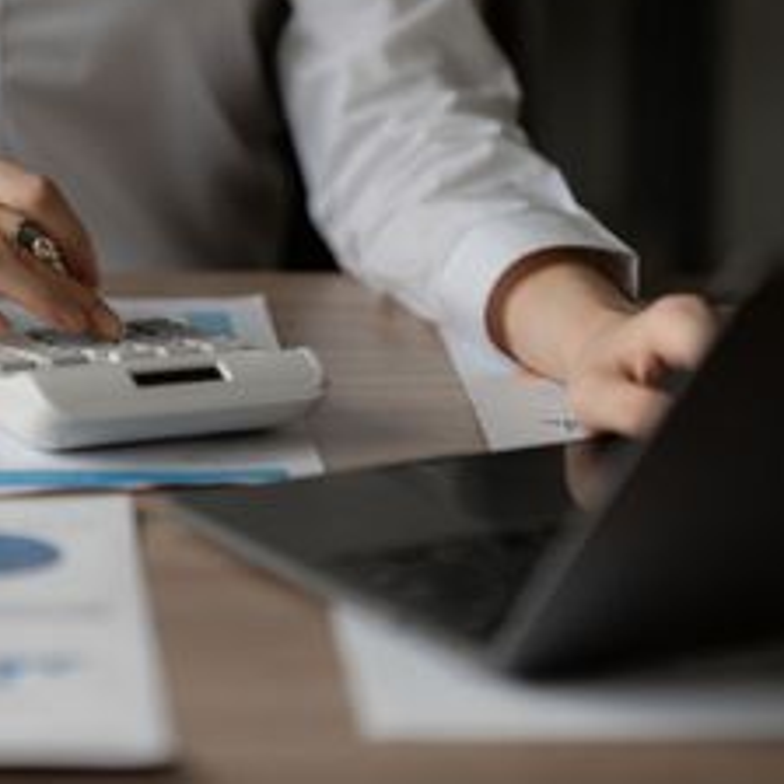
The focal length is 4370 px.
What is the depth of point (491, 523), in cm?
159.2
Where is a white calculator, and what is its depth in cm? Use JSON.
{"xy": [120, 383], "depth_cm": 170.2}
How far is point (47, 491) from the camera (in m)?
1.647
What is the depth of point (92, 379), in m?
1.701
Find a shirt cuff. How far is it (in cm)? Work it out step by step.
Pixel: (498, 260)
Edges: (442, 323), (593, 222)
Span in the image = sqrt((593 - 442)^2 + (323 - 222)^2) = 182 px
Actual span ≈ 8.0 cm
Distance from the camera = focal length * actual span / span in the image = 4370 * 8.0 / 182 = 192.1 cm
